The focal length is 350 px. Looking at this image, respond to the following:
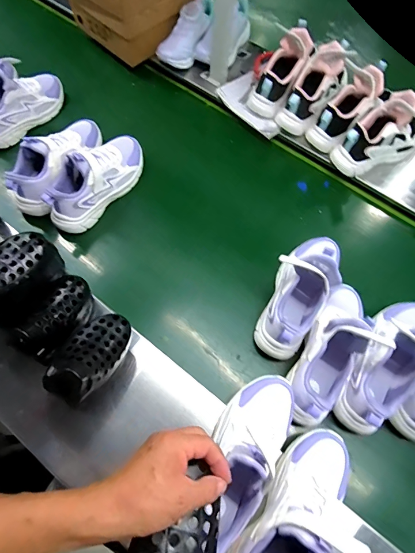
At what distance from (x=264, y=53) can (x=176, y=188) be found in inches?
16.84

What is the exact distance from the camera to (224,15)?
2.475ft

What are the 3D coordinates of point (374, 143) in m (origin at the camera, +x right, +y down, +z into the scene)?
(0.343, -0.272, 0.719)

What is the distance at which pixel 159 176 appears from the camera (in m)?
0.806

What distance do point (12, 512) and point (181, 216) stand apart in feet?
1.950

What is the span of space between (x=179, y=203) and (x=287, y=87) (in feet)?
1.178

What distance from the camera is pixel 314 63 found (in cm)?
76.6

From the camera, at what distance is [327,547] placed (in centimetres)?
36.7

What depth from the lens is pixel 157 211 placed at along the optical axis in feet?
2.517

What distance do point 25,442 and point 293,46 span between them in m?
0.925

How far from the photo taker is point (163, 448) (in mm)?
334

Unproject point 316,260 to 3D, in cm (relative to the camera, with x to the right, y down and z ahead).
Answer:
(17.7, -2.7, 57.1)

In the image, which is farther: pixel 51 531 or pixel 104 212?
pixel 104 212

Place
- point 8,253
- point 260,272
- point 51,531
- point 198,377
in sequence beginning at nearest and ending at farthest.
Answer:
point 51,531 < point 8,253 < point 198,377 < point 260,272

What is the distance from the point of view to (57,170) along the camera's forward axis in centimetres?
69.2

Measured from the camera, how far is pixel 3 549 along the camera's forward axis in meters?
0.267

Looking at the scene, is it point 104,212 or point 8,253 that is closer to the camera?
point 8,253

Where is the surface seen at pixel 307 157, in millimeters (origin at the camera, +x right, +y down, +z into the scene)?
(236, -281, 830)

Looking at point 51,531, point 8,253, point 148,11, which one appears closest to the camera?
point 51,531

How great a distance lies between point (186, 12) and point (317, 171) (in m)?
0.503

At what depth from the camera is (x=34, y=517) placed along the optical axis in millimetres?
282

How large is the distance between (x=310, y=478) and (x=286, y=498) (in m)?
0.042

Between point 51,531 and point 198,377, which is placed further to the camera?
point 198,377
